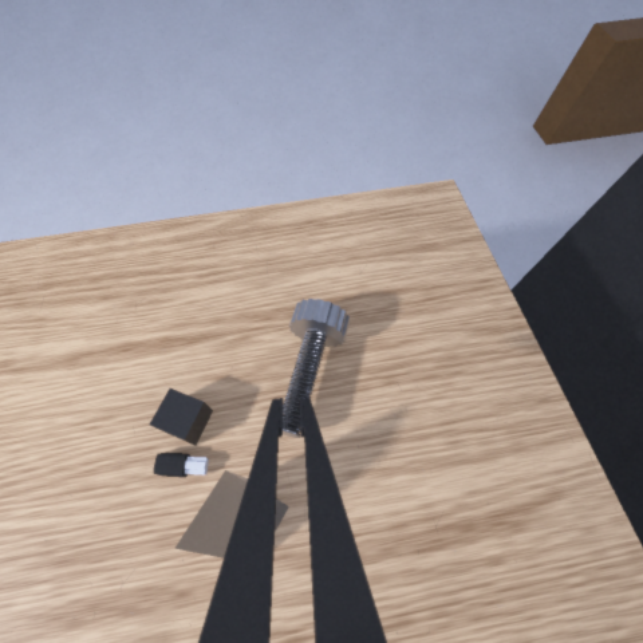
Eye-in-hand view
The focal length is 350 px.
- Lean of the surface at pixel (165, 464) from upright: 88°
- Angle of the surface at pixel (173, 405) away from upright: 90°
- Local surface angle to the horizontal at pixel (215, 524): 69°
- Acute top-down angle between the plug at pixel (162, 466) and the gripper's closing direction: 4°
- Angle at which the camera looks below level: 63°
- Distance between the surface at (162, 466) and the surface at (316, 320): 0.157 m
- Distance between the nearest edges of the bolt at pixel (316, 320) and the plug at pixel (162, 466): 0.056 m
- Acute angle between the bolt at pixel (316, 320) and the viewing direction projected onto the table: 10°
